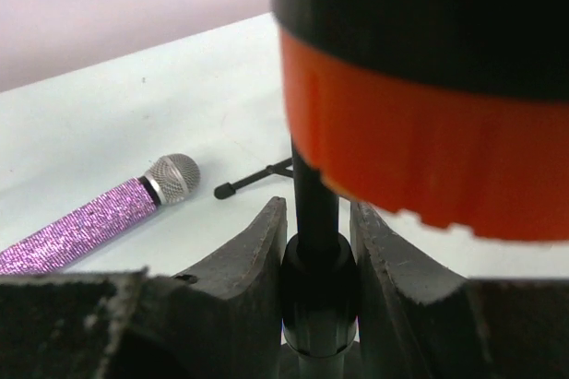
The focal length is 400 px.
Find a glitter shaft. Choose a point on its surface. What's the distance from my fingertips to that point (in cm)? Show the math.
Where the fingertips would meet: at (320, 204), depth ~ 14.9 cm
Glitter shaft: at (72, 236), depth ~ 35.0 cm
Forward = object depth - fingertip depth = 35.0 - 14.9 = 20.1 cm
Right of the fingertips ~ -22.1 cm
Down from the fingertips ~ 5.2 cm
Straight-line distance = sqrt(forward**2 + right**2 + down**2) = sqrt(20.1**2 + (-22.1)**2 + 5.2**2) = 30.3 cm
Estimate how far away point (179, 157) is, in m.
0.413
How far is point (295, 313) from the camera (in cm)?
11.0
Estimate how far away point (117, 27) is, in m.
0.661
